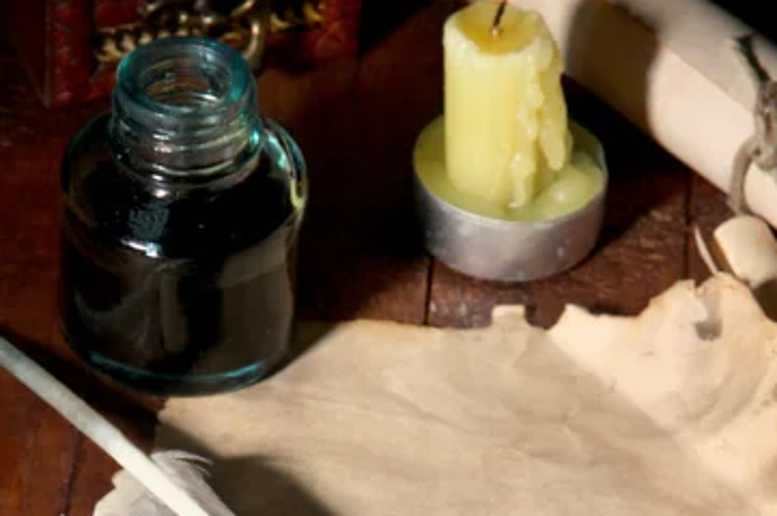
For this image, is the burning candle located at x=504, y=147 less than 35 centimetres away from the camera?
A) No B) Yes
A
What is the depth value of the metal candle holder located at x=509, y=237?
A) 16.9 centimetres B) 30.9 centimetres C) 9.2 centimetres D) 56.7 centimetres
D
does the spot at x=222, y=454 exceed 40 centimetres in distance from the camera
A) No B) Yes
B
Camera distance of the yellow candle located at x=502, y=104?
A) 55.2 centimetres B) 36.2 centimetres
A
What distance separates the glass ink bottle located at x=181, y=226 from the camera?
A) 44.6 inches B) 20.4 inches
B
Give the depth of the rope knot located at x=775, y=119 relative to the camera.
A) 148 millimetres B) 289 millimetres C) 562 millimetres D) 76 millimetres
C
